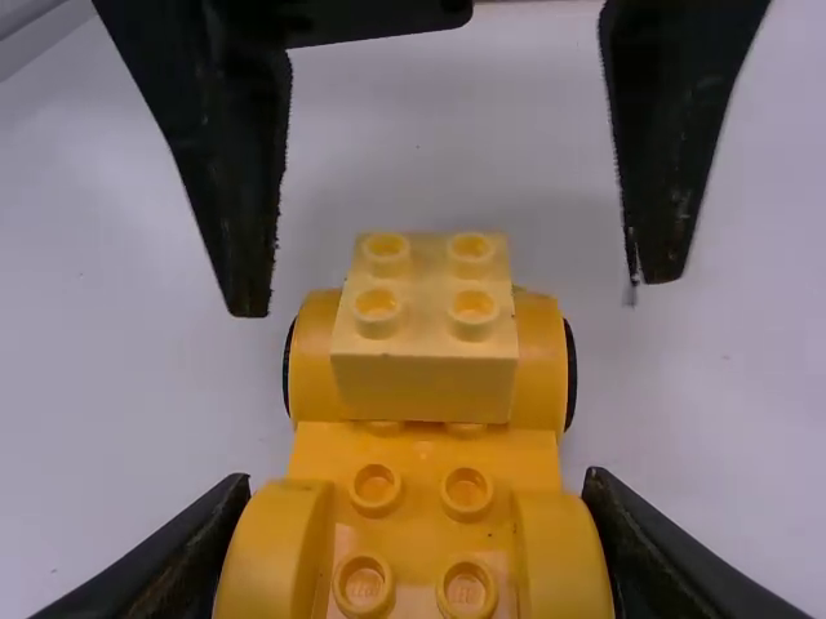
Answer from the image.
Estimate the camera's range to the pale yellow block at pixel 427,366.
In camera coordinates, the pale yellow block at pixel 427,366 has a depth of 8.6 centimeters.
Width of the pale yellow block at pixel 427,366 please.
The span of the pale yellow block at pixel 427,366 from edge to edge is 3.1 centimeters.
